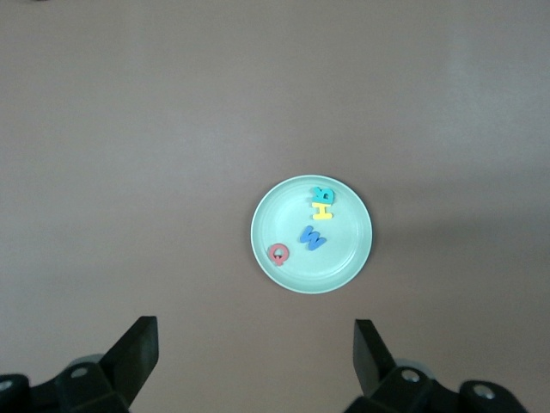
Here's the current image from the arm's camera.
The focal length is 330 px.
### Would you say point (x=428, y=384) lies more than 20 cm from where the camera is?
no

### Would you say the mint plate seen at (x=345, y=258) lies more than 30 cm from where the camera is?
yes

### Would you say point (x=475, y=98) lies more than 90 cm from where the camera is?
no

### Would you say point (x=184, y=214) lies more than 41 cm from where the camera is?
yes

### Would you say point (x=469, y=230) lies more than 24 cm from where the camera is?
yes

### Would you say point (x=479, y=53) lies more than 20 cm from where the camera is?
yes

